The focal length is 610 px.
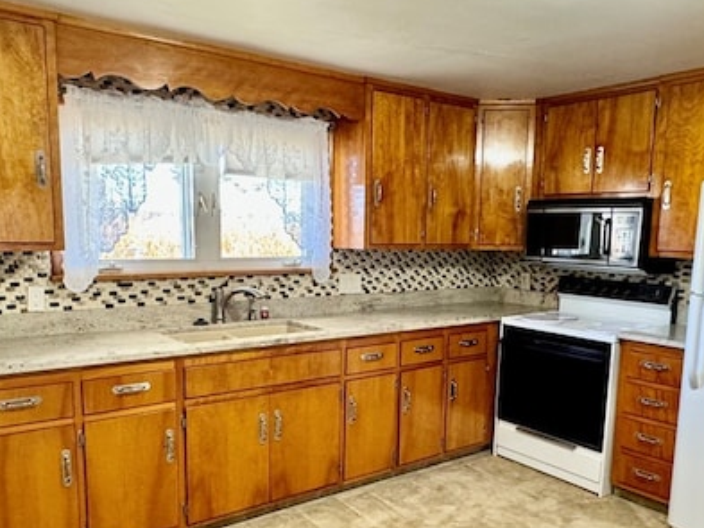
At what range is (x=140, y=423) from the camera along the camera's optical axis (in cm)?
251

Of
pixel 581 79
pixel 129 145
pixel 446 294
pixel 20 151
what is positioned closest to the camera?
pixel 20 151

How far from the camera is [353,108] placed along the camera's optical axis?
11.4 ft

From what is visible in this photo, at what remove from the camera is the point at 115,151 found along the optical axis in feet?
9.62

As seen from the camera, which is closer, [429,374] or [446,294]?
[429,374]

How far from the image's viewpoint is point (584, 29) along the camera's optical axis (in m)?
2.64

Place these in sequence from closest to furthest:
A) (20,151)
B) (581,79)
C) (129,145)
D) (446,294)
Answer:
(20,151) → (129,145) → (581,79) → (446,294)

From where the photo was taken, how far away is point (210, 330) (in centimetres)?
314

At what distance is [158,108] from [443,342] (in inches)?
77.6

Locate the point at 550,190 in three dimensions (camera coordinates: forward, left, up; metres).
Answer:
(3.95, -1.27, 0.46)

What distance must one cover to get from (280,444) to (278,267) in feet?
3.47

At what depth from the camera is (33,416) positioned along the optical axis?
2.28 m

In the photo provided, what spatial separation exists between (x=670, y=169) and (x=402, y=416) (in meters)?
2.00

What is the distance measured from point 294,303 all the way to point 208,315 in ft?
1.78

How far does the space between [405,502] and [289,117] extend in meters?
2.18

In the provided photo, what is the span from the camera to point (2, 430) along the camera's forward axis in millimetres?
2216

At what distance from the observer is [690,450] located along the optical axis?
8.78ft

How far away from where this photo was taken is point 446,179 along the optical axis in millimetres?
3901

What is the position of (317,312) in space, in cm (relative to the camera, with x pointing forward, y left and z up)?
(367, 20, -30)

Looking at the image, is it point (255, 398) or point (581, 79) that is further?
point (581, 79)

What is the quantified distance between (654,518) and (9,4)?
12.0 feet

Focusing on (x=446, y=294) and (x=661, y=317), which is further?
(x=446, y=294)

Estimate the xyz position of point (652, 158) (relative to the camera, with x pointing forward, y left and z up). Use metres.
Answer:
(3.45, -1.68, 0.58)
